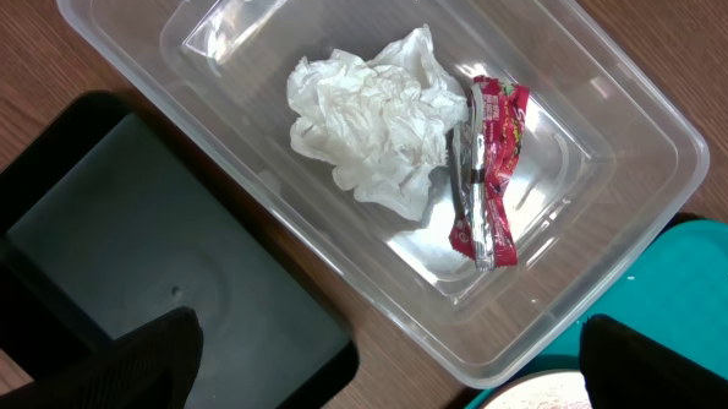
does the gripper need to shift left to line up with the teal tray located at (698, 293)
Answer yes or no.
no

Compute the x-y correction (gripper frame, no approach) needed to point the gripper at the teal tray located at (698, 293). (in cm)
right by 25 cm, down by 15 cm

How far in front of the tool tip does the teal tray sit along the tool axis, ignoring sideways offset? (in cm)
18 cm

